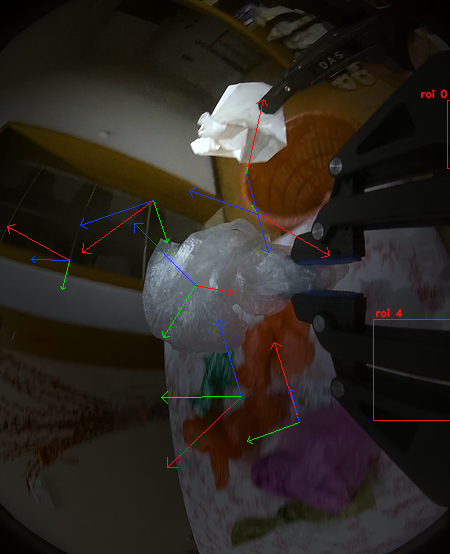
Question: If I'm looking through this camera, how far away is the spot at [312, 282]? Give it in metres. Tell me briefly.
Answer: About 0.095 m from the camera.

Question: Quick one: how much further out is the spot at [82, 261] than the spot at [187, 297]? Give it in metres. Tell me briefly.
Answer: 0.967 m.

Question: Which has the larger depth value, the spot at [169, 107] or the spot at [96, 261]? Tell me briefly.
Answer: The farther one is the spot at [169, 107].

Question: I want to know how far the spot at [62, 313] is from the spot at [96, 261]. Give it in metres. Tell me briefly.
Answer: It's about 0.559 m.

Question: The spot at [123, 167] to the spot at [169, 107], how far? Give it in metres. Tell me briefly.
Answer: I get 1.795 m.

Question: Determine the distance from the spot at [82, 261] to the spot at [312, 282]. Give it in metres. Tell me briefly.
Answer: Just about 1.345 m.

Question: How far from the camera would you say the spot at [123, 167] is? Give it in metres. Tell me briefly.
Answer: It's about 1.301 m away.

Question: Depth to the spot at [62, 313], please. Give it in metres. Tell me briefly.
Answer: I'd say 0.667 m.

